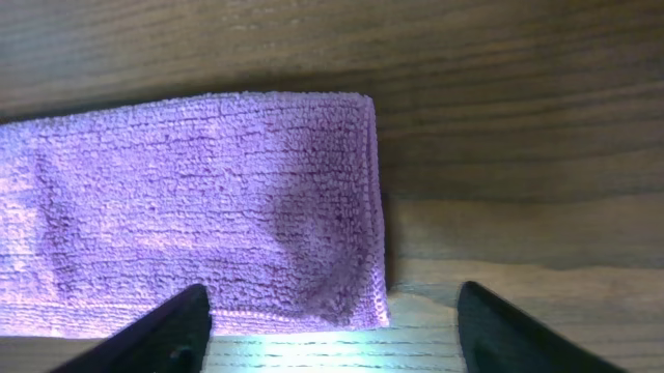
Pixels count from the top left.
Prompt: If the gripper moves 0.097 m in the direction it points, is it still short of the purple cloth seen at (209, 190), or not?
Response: No.

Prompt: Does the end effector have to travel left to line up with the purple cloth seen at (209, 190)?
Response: Yes.

